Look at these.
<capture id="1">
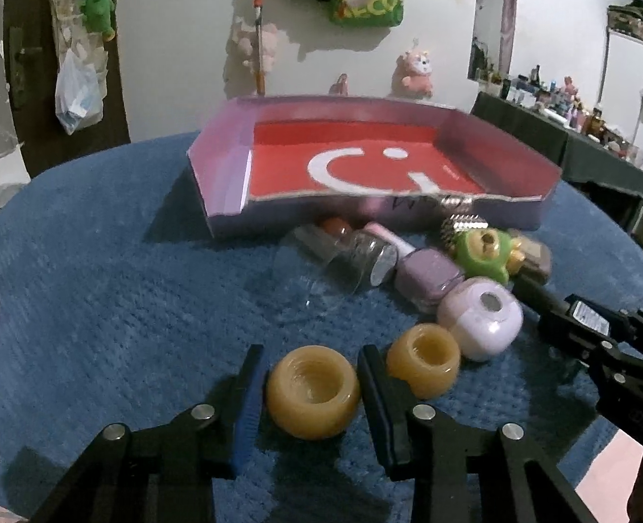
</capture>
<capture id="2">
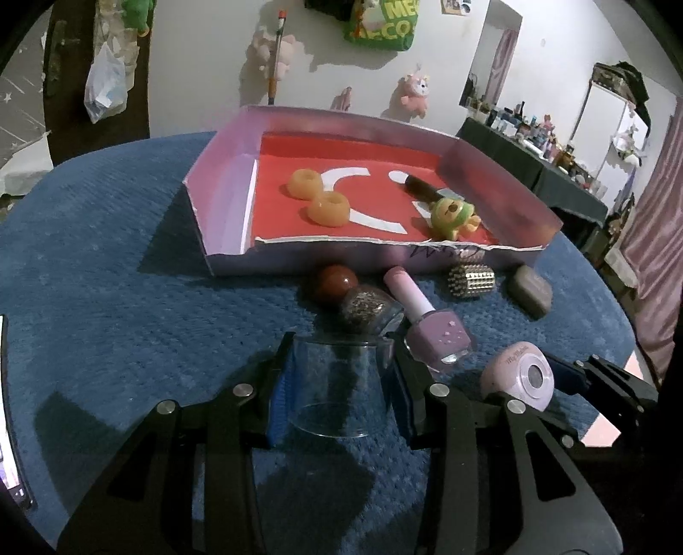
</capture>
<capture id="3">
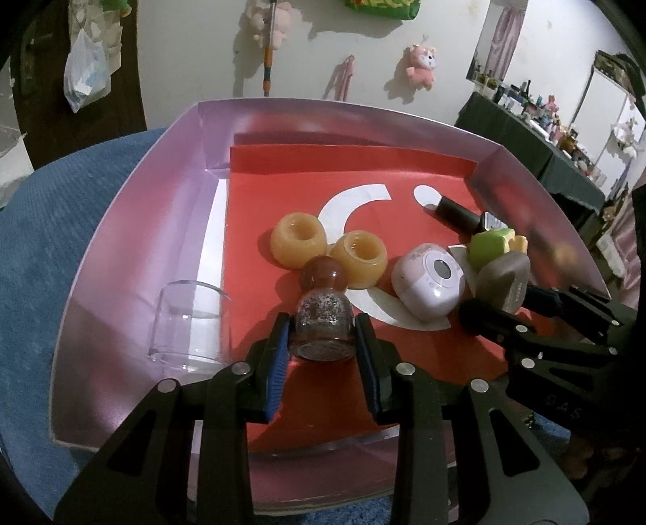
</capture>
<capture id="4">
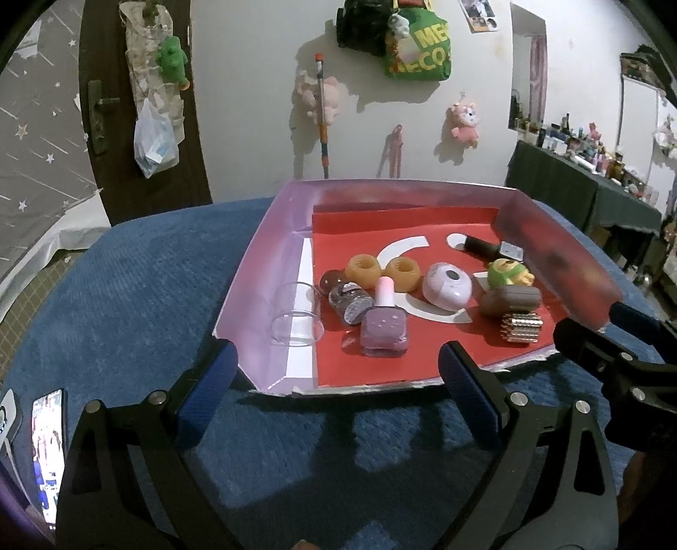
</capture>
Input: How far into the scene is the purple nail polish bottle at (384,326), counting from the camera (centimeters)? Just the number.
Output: 18.0
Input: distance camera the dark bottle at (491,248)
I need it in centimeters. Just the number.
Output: 26.0
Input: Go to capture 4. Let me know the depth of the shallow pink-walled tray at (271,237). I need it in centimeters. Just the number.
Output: 23.3
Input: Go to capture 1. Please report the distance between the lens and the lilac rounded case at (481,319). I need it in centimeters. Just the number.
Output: 13.6
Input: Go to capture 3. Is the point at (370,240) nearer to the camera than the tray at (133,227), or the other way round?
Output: tray at (133,227)
